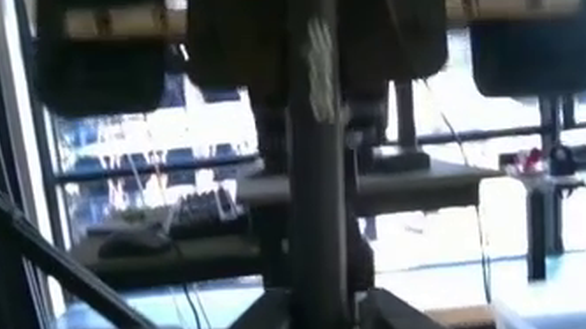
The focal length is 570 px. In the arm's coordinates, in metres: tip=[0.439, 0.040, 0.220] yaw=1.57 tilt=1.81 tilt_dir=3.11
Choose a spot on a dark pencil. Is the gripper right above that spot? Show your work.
Dark pencil: pixel (317, 233)
Where the gripper would land: (334, 310)
Error right in the picture ≈ -0.002 m
Error up in the picture ≈ -0.006 m, after correcting for the viewing angle (in raw pixels, the point is above the landing spot)
Picture right, in the arm's axes = (cos(yaw), sin(yaw)) = (cos(1.57), sin(1.57)) = (0.001, 1.000)
Picture up, in the arm's axes = (-sin(yaw), cos(yaw)) = (-1.000, 0.001)
Move = error right × picture right + error up × picture up = -0.002 × (0.001, 1.000) + (-0.006) × (-1.000, 0.001) = (0.006, -0.002) m
Goal = tip + move = (0.439, 0.040) + (0.006, -0.002) = (0.445, 0.038) m
Distance to move = √(0.006² + (-0.002)²) = 0.006 m
Lined up (within 0.02 m)? 0.006 < 0.02, so yes
